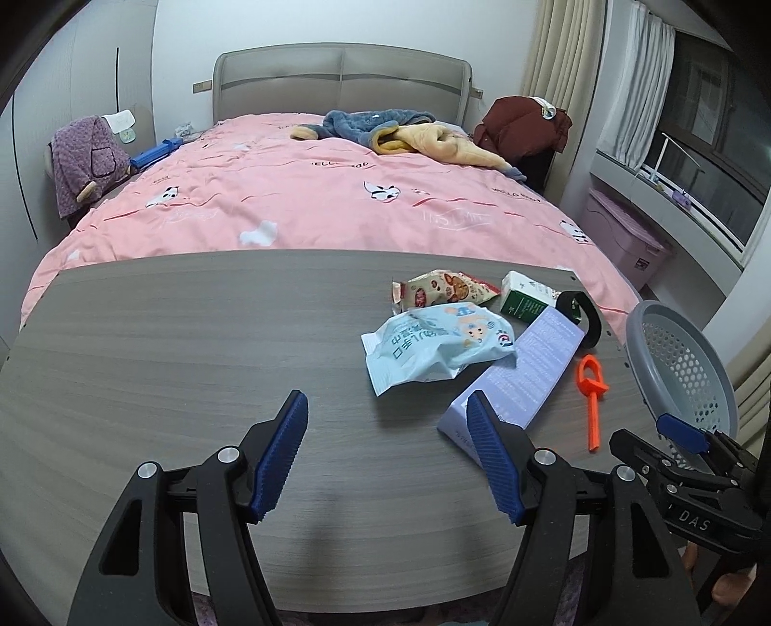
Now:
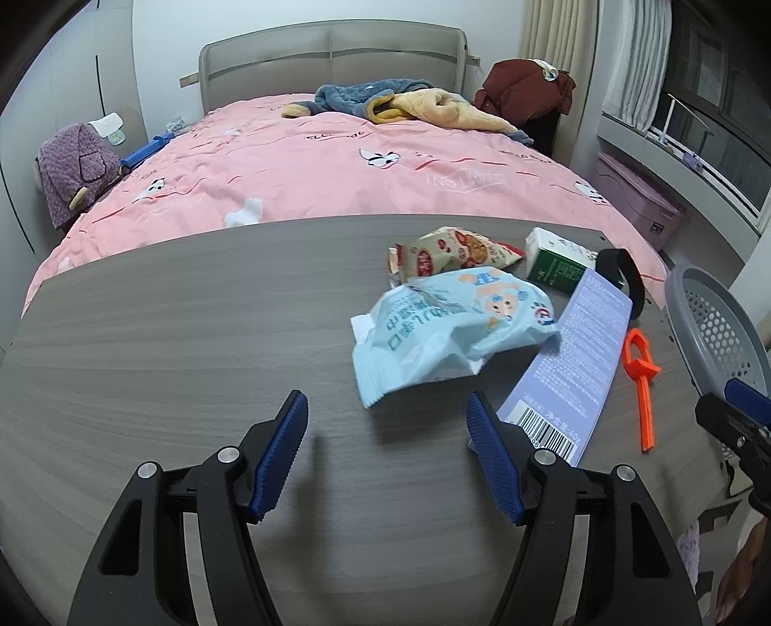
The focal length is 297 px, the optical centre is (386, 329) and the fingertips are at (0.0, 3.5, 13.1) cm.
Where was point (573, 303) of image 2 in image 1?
[528, 331]
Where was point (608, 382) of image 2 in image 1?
[548, 390]
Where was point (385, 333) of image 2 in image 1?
[390, 346]
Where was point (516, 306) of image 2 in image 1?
[485, 332]
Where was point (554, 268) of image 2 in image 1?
[522, 305]
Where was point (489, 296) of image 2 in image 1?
[466, 324]
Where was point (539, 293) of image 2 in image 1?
[504, 323]
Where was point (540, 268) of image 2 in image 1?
[511, 305]
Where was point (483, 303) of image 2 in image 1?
[461, 329]
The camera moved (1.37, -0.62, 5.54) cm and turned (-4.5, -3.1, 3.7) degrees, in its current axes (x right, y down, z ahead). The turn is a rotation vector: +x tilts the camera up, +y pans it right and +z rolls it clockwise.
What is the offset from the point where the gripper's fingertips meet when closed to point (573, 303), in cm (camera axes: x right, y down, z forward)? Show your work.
Same point in image 1: (528, 331)
Lens distortion: too large to triangulate
Estimated depth ~ 15.0 cm
Right of the camera ~ 11.0 cm
Down from the camera ~ -1.5 cm
Offset = (right, down, depth) - fingertips = (11.0, -1.5, 15.0) - (0.0, 3.5, 13.1) = (11.0, -5.0, 1.9) cm
Would the fingertips close on that exact spot? no
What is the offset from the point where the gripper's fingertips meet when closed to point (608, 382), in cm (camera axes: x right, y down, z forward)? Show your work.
Same point in image 1: (548, 390)
Lens distortion: too large to triangulate
Estimated depth ~ 11.8 cm
Right of the camera ~ 11.3 cm
Down from the camera ~ 2.7 cm
Offset = (right, down, depth) - fingertips = (11.3, 2.7, 11.8) - (0.0, 3.5, 13.1) = (11.3, -0.8, -1.3) cm
Would the fingertips close on that exact spot? no
